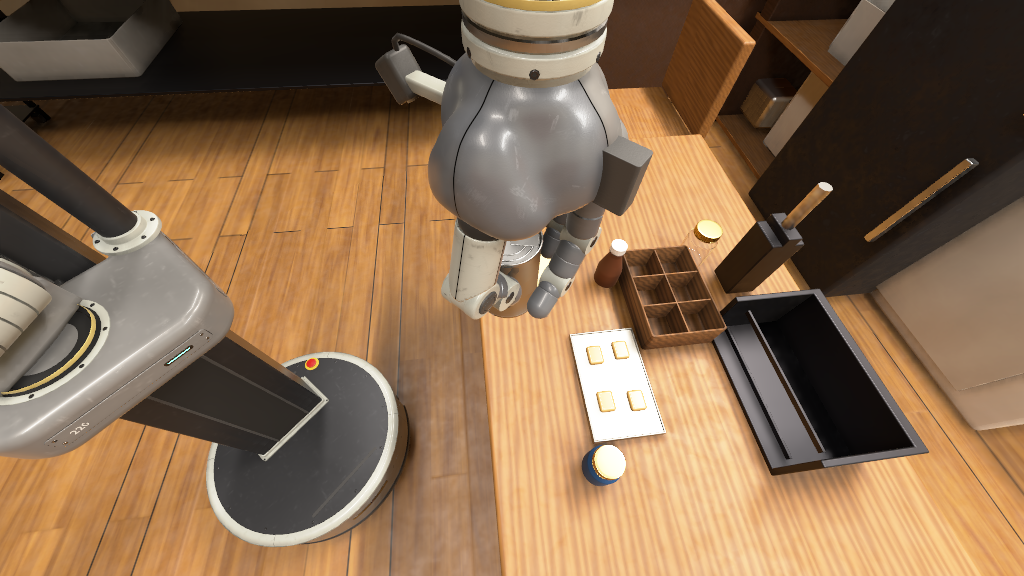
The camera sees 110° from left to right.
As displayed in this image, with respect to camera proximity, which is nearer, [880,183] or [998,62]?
[998,62]

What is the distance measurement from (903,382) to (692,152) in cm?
152.0

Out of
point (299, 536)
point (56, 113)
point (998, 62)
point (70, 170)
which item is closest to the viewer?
point (70, 170)

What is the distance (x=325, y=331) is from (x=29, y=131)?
4.344 feet

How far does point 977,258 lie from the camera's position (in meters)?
1.413

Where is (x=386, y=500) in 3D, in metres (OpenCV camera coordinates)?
(-0.459, 0.776, 1.327)

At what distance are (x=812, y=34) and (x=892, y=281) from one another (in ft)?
4.633

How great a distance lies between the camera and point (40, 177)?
0.459 m

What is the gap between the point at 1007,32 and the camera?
1.110 metres

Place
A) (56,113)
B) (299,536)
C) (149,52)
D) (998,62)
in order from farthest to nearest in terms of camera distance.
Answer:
(56,113) > (149,52) > (998,62) > (299,536)

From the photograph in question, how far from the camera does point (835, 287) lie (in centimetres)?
173.9

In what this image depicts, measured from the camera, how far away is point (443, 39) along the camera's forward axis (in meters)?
2.211

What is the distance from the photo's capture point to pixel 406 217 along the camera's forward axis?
2.060 metres

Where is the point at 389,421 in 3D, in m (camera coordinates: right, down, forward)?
(-0.413, 0.450, 1.225)

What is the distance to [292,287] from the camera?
1797 millimetres

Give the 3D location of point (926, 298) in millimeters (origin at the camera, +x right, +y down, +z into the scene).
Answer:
(1811, 46, 1586)

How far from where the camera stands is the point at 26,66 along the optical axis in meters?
1.808

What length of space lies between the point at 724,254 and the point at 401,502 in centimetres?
134.4

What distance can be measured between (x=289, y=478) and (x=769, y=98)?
3153mm

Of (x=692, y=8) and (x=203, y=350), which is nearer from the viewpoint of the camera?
(x=203, y=350)

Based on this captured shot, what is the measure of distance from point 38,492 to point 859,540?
95.37 inches

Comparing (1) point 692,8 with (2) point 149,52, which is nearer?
(1) point 692,8

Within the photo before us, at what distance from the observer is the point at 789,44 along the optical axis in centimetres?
196.5
